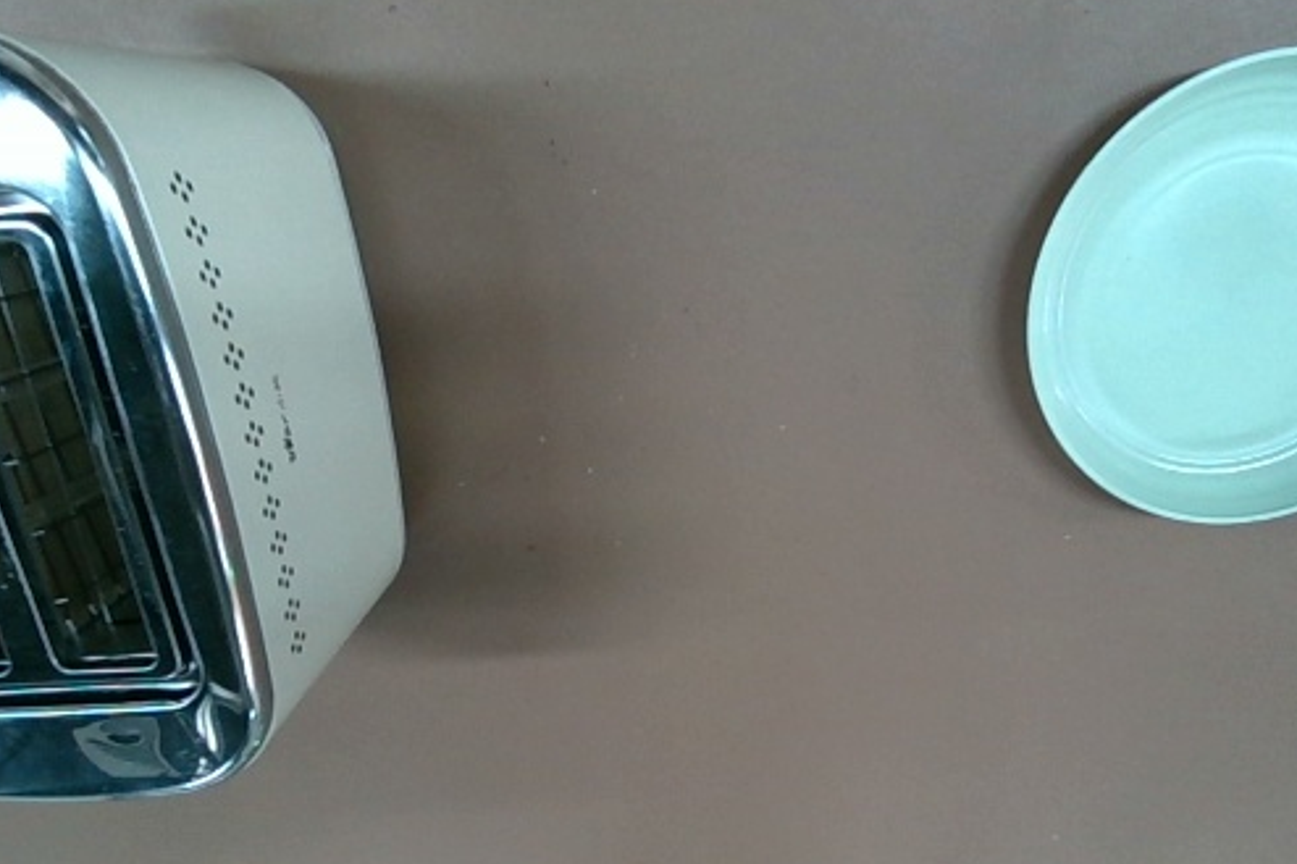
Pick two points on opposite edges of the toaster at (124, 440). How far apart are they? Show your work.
True size: about 24.9 cm
Edge pixels: (124, 53), (124, 794)
Size in the image = 794 - 53 = 741 px
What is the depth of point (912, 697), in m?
0.542
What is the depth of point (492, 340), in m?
0.475
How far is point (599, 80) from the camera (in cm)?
42.9
